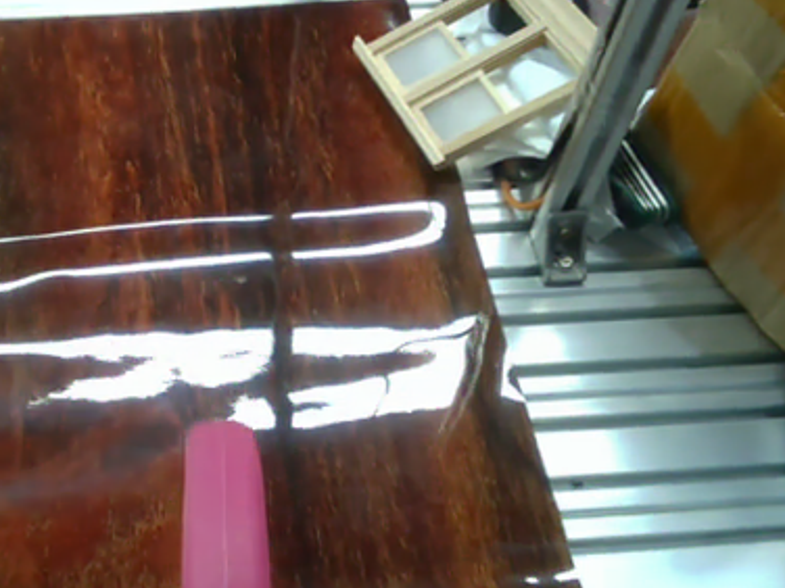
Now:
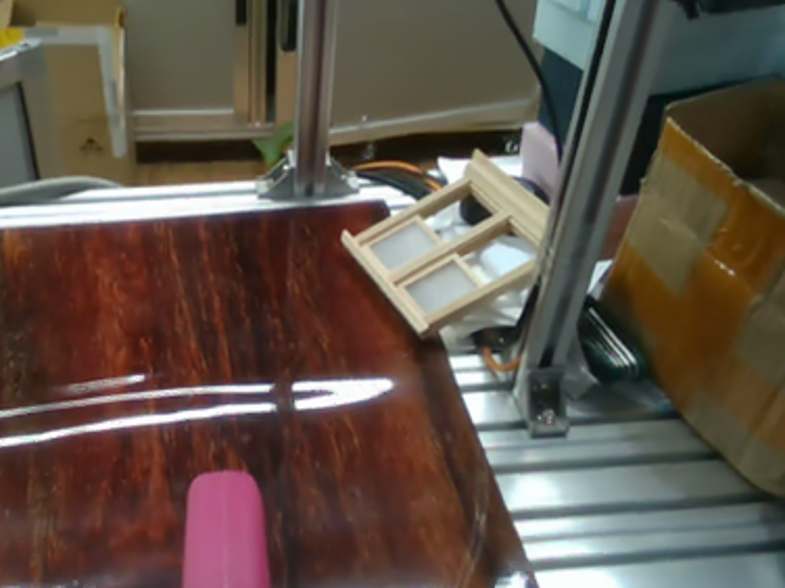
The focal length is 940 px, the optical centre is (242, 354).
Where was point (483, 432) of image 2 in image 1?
[494, 278]
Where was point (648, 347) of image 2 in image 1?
[682, 188]
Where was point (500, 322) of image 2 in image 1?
[523, 153]
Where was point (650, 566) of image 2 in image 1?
[656, 428]
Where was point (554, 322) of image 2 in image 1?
[585, 163]
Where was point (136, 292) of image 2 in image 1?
[122, 105]
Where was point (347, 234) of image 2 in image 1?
[359, 40]
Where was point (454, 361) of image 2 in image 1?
[468, 196]
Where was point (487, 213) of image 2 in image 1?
[520, 23]
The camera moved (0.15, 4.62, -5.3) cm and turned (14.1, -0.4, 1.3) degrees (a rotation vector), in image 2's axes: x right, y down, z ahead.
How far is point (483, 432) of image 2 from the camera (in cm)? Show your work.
In image 1: (494, 278)
Lens distortion: small
With the camera's turn undone = (494, 278) rotated by (-14.1, 0.4, -1.3) degrees = (504, 505)
Shift in y = 505 - 432 = 73 px
Pixels from centre = 505 - 354 = 151 px
Depth = (focal length * move down - pixels from centre * move ahead) / shift = (940 * 4.62 - 151 * (-5.3)) / 73 = (4342.8 - (-800.3)) / 73 = 5143.1 / 73 = 70.5 cm
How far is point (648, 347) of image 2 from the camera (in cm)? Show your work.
In image 1: (682, 188)
Lens distortion: small
With the camera's turn undone = (682, 188) rotated by (-14.1, 0.4, -1.3) degrees = (683, 411)
Shift in y = 411 - 347 = 64 px
Pixels from centre = 411 - 354 = 57 px
Depth = (focal length * move down - pixels from centre * move ahead) / shift = (940 * 4.62 - 57 * (-5.3)) / 64 = (4342.8 - (-302.1)) / 64 = 4644.9 / 64 = 72.6 cm
